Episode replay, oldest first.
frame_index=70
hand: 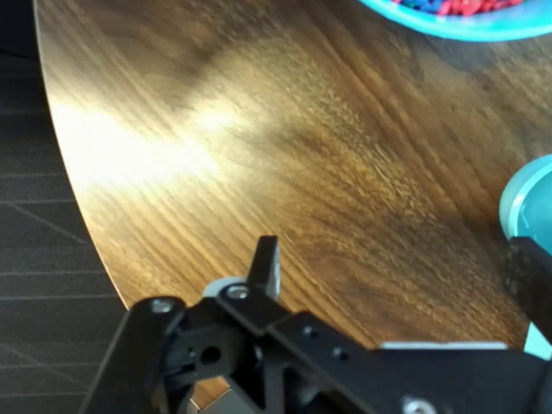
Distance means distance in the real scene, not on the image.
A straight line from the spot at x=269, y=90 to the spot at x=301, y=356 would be 0.17 m long.
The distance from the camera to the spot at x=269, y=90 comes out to 0.23 m.
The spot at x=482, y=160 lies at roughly 0.22 m from the camera.
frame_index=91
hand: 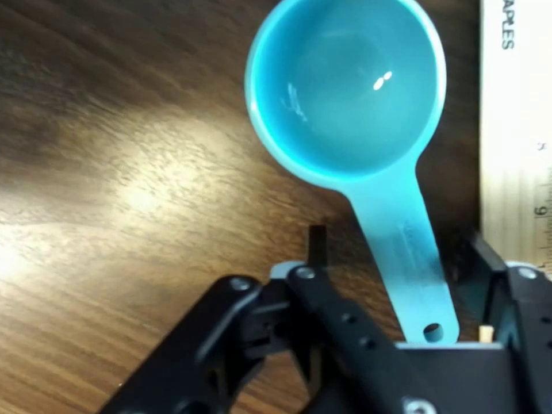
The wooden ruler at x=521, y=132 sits 0.15 m from the camera.
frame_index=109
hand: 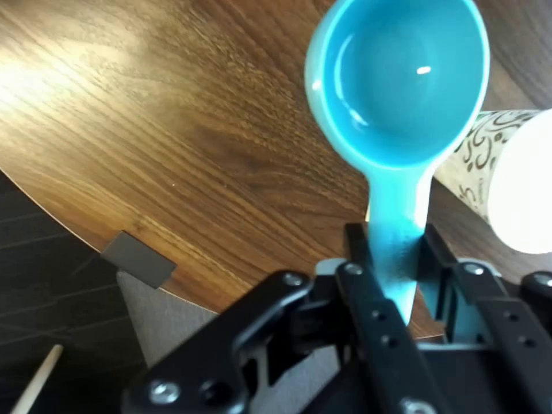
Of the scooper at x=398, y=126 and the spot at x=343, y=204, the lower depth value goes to the scooper at x=398, y=126.
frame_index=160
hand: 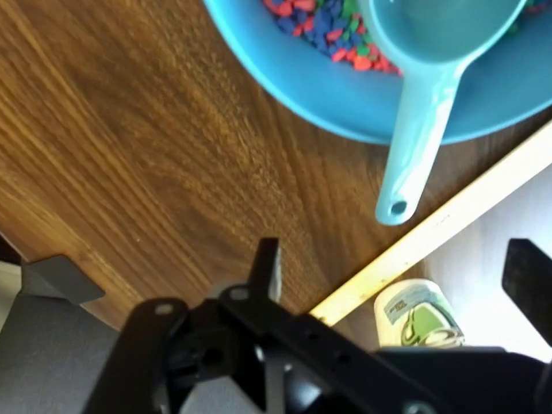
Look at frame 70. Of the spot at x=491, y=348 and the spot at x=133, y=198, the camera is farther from the spot at x=133, y=198.
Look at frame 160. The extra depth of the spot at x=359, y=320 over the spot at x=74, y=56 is 0.18 m.
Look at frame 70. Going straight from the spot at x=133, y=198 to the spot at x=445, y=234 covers 0.18 m.
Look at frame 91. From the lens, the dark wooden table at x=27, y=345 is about 0.19 m away.
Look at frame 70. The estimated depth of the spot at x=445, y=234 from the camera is 0.23 m.
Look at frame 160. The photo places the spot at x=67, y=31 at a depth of 0.21 m.
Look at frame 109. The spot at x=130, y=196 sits 0.32 m from the camera.
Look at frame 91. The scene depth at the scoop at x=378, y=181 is 0.14 m.
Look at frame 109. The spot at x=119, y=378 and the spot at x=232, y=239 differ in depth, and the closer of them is the spot at x=232, y=239.
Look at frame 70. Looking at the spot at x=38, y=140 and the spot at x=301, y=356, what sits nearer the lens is the spot at x=301, y=356.
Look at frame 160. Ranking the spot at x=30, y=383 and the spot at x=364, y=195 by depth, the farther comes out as the spot at x=30, y=383.
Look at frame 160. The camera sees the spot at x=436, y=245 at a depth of 0.31 m.
